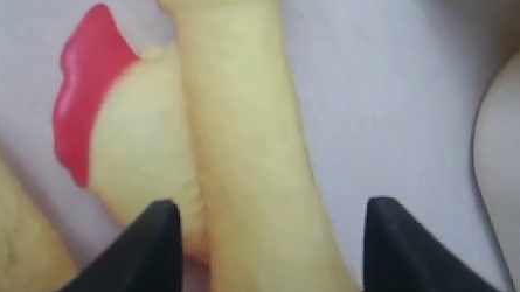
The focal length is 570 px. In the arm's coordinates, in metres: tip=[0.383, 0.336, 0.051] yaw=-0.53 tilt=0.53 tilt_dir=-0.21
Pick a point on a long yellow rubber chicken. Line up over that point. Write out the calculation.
Long yellow rubber chicken: at (194, 122)
Where the gripper would land: (254, 225)
Error right in the image ≈ -0.006 m
Error up in the image ≈ 0.020 m
Image right, in the arm's axes = (cos(yaw), sin(yaw)) = (cos(-0.53), sin(-0.53)) = (0.863, -0.506)
Image up, in the arm's axes = (-sin(yaw), cos(yaw)) = (0.506, 0.863)
Move = error right * image right + error up * image up = -0.006 * (0.863, -0.506) + 0.020 * (0.506, 0.863) = (0.005, 0.020) m
Goal = tip + move = (0.383, 0.336) + (0.005, 0.020) = (0.388, 0.356) m
Length of the move = sqrt(0.005^2 + 0.020^2) = 0.021 m
Already lined up (within 0.02 m)? 0.021 >= 0.02, so no
